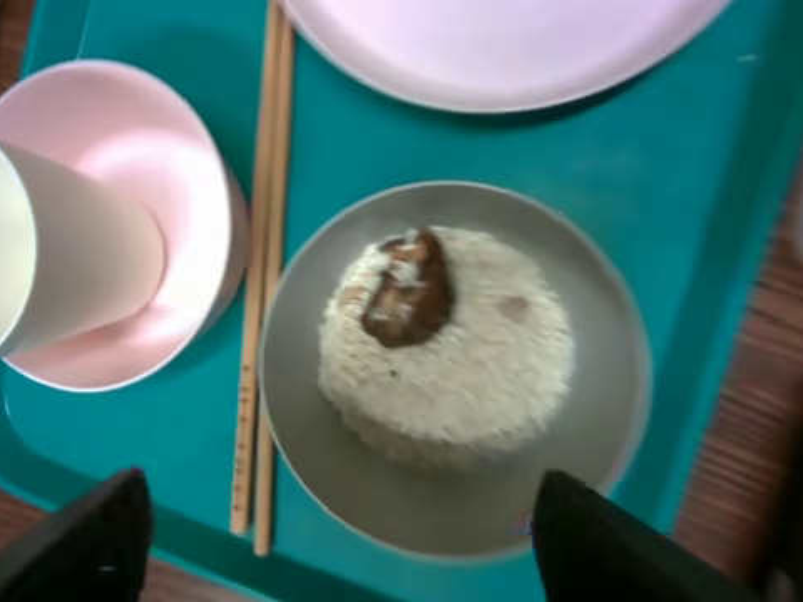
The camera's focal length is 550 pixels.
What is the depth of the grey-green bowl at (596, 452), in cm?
17.4
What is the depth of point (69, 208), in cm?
16.8
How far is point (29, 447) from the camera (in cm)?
25.5
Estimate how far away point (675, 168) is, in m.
0.20
